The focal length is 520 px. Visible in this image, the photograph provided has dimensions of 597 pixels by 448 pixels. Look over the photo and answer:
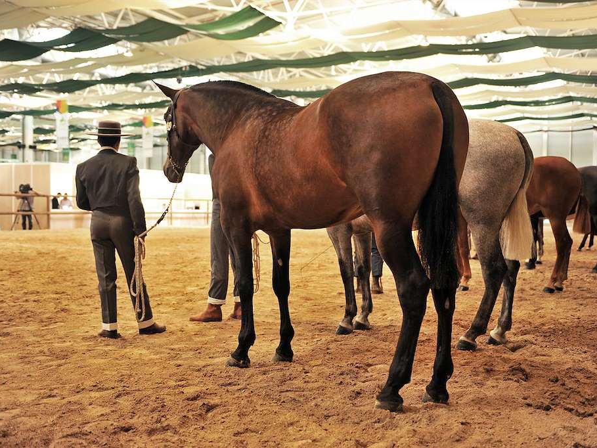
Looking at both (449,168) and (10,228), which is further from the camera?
(10,228)

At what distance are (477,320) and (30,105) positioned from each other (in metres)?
21.2

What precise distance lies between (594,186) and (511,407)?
6.99 m

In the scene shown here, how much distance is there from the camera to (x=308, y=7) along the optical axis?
1464 centimetres

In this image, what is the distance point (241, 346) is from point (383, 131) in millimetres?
1623

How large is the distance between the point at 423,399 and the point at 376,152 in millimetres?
1249

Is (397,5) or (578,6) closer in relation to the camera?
(578,6)

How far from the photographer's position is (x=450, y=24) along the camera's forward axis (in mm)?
9848

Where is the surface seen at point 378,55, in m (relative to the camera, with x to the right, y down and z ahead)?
(1.83, -3.84, 11.87)

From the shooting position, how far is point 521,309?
16.6 ft

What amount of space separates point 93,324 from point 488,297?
3.22 meters

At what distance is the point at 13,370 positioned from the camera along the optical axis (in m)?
3.14

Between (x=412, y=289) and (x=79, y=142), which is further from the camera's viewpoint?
(x=79, y=142)

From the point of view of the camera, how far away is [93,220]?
3968mm

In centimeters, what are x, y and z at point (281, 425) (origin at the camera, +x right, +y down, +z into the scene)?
(-8, 90, 234)

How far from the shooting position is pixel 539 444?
211 cm

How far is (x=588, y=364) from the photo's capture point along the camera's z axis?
127 inches

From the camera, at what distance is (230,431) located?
7.43ft

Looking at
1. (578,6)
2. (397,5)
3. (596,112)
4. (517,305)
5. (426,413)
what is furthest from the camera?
(596,112)

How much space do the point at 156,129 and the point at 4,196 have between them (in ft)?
33.6

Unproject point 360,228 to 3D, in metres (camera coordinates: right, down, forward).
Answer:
(0.52, 0.04, 4.39)

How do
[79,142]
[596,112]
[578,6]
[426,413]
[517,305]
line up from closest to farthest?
[426,413], [517,305], [578,6], [596,112], [79,142]

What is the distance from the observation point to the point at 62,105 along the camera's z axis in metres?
18.6
